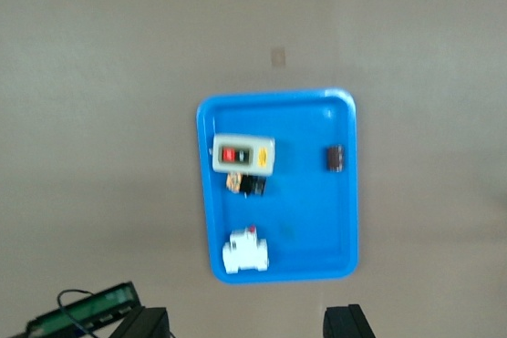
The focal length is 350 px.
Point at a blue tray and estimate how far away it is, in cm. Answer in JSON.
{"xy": [305, 212], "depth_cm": 64.5}
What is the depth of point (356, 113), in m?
0.610
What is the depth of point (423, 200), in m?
0.639
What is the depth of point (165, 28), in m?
0.585
